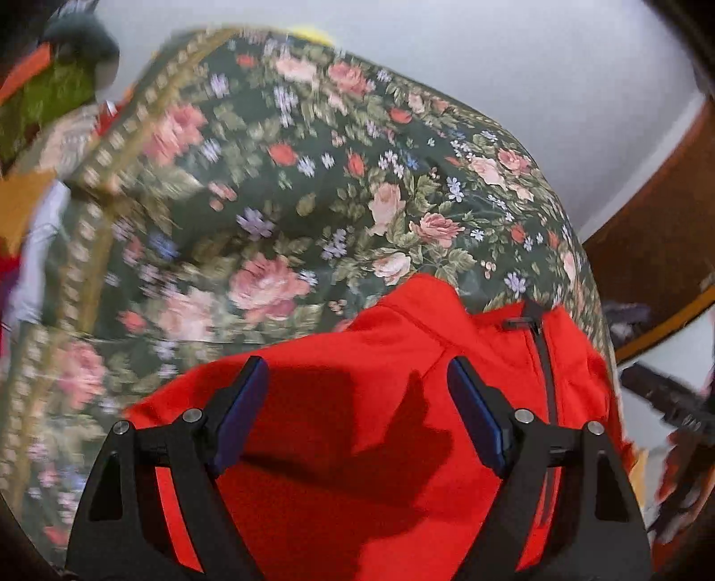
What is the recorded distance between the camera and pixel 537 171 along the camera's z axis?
0.31 m

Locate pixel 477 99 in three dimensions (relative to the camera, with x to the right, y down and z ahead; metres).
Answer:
(0.494, -0.776, 0.851)

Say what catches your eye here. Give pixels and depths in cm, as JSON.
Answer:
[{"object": "red zip jacket", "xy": [402, 366], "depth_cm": 14.6}, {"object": "floral bedspread", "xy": [277, 214], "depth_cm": 18.5}]

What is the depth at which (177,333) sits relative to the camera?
0.581 ft

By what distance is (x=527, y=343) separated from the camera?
0.547 feet

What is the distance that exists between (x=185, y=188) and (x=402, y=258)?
180mm

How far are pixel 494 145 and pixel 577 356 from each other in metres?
0.31

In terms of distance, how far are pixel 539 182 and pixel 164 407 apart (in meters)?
0.46

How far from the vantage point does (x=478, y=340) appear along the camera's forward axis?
16.1cm

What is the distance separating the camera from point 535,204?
0.27 meters

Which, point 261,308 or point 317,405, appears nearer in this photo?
point 317,405

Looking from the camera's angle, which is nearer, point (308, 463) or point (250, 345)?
point (308, 463)

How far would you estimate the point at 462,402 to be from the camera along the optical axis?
9.2cm

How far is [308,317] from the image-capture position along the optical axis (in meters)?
0.21

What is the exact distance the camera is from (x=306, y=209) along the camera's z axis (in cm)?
19.5

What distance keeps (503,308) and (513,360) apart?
0.06 m

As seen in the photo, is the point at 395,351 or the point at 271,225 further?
the point at 271,225

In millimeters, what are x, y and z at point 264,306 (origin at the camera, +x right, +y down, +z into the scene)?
(-73, 14, 207)
